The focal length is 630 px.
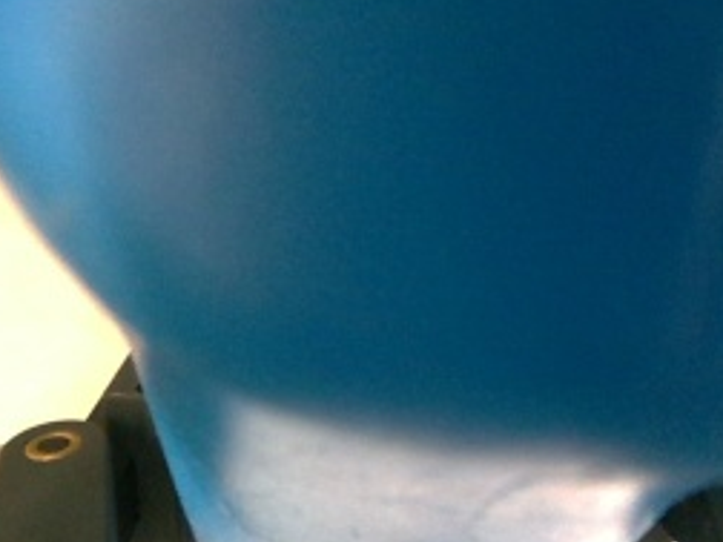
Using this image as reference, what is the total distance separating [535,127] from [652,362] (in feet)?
0.064

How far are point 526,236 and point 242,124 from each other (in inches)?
0.80

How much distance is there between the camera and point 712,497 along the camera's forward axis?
6.5 centimetres

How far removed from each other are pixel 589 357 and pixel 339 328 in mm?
18

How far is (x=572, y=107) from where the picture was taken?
40 millimetres

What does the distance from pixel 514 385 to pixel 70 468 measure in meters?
0.049

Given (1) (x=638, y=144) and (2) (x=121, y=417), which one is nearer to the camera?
(1) (x=638, y=144)

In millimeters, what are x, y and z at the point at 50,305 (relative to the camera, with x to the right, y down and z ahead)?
(-617, 68, 1185)

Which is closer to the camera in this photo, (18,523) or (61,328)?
(18,523)

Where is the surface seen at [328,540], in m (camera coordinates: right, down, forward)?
(-0.004, 0.028, 0.064)

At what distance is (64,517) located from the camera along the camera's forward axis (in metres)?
0.060

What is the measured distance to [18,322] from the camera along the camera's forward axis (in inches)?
45.44

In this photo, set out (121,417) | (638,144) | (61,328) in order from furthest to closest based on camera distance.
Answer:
1. (61,328)
2. (121,417)
3. (638,144)

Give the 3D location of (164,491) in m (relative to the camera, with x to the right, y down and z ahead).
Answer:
(-0.025, 0.028, 0.075)

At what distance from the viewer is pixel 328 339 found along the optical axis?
46 mm

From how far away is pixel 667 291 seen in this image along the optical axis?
0.144 feet

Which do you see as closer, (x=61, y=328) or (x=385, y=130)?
(x=385, y=130)

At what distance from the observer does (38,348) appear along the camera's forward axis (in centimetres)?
111.6

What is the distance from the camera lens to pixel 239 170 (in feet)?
0.139

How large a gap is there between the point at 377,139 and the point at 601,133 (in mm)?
14

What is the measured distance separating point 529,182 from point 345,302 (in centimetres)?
1.5

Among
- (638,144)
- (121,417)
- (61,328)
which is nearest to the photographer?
(638,144)

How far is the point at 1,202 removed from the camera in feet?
4.476
